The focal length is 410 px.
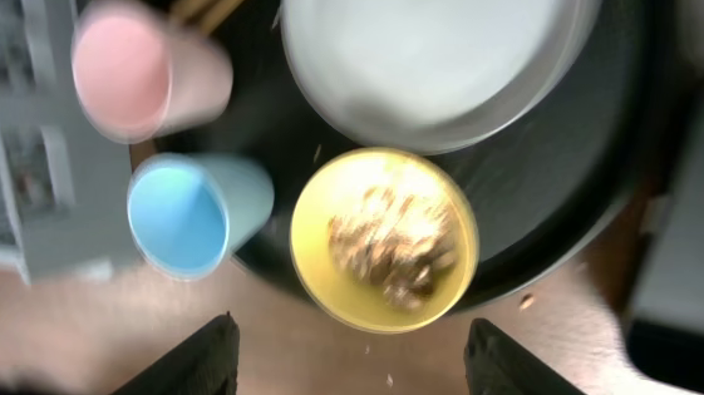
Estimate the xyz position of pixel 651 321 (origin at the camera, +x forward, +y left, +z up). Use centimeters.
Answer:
(27.1, -19.9, -8.2)

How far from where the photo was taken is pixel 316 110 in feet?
1.010

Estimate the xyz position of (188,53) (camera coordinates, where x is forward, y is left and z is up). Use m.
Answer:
(0.264, 0.107, 0.095)

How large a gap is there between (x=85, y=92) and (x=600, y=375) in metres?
0.404

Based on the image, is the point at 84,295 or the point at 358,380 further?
the point at 84,295

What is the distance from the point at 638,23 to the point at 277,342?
1.170 ft

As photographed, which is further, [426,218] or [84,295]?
[84,295]

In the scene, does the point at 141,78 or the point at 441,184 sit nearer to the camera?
the point at 441,184

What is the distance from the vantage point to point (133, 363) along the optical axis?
16.97 inches

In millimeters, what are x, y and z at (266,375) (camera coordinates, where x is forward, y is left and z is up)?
(381, 79, -166)

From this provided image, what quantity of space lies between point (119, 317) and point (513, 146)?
16.27 inches

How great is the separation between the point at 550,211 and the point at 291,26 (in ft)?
0.715

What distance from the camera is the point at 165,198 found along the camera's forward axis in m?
0.281

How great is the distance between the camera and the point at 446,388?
329 mm

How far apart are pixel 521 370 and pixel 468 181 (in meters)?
0.228

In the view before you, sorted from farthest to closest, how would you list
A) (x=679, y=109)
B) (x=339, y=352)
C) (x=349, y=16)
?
(x=339, y=352) > (x=349, y=16) > (x=679, y=109)

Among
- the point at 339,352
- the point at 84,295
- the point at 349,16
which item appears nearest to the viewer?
the point at 349,16

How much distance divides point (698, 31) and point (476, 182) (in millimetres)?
147

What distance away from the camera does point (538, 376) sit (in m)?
0.066

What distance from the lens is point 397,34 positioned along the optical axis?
27.7cm

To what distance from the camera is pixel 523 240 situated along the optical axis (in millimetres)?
283

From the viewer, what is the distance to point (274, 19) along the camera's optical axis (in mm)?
302

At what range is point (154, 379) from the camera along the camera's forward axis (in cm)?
6.4
